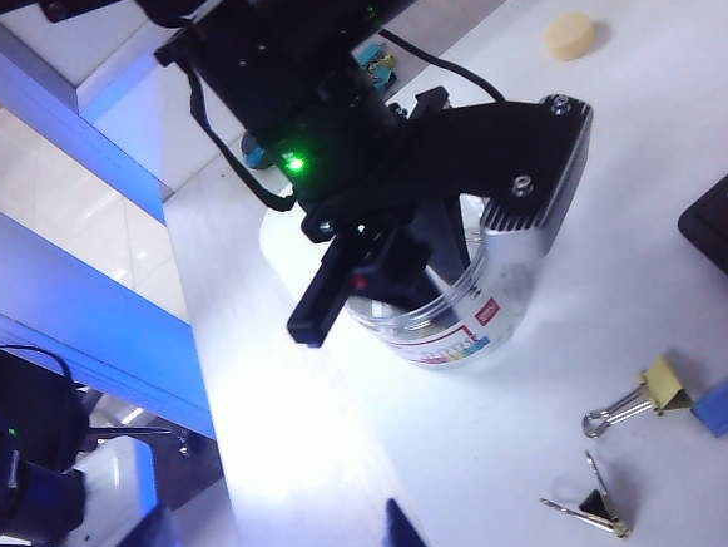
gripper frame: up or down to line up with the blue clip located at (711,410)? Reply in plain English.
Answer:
In gripper coordinates, the vertical direction toward the blue clip located at (711,410) is down.
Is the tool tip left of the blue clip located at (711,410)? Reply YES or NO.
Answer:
YES
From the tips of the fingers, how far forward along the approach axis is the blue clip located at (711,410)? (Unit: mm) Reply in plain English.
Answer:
The axial distance from the jaws to the blue clip located at (711,410) is 123 mm.
